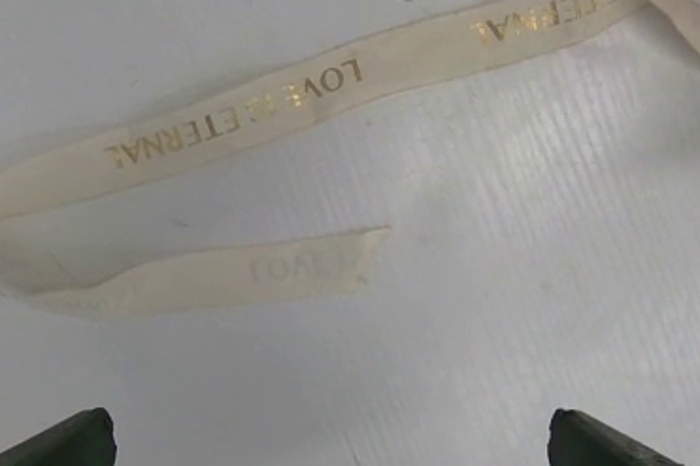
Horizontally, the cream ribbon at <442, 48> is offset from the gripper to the right.
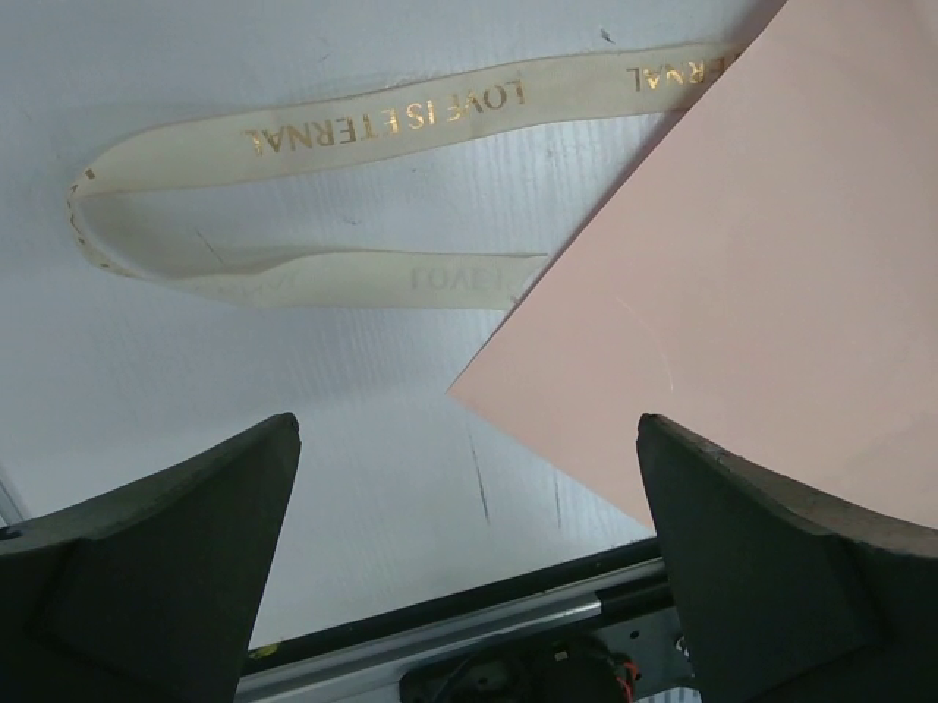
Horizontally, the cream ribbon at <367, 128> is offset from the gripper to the left.
